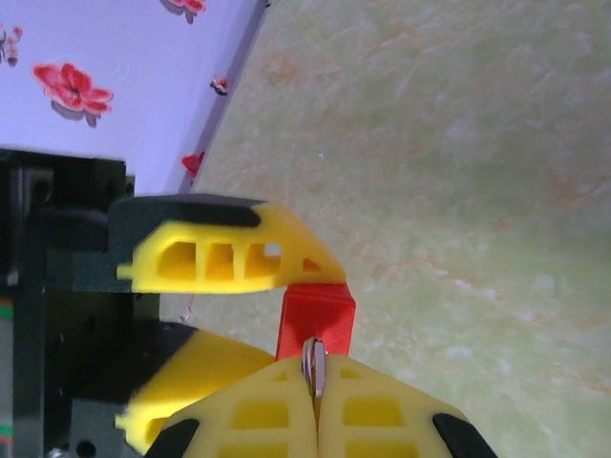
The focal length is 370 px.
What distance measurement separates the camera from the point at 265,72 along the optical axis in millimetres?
649

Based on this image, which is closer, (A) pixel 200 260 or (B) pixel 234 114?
(A) pixel 200 260

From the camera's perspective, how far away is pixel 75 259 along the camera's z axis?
3.79 inches

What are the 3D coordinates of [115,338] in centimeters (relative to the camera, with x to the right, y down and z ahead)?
(-6.8, 3.8, 13.1)

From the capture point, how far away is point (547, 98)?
0.31 meters

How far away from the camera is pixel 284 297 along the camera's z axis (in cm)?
10.4

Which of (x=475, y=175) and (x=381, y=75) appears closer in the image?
(x=475, y=175)

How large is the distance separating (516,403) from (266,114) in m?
0.51

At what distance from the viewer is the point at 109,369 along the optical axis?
119mm

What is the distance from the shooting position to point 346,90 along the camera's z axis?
485 millimetres

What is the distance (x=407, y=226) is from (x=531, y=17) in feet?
0.73

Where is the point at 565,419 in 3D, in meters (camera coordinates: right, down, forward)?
(0.166, 0.122, 0.237)

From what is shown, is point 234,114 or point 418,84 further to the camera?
point 234,114

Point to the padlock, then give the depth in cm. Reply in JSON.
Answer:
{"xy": [315, 316], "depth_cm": 10.3}

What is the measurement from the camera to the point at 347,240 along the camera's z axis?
406 millimetres

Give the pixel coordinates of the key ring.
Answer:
[314,364]

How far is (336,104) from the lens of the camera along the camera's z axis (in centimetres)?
49.0

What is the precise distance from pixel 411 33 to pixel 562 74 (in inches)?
7.44

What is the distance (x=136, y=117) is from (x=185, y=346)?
678mm
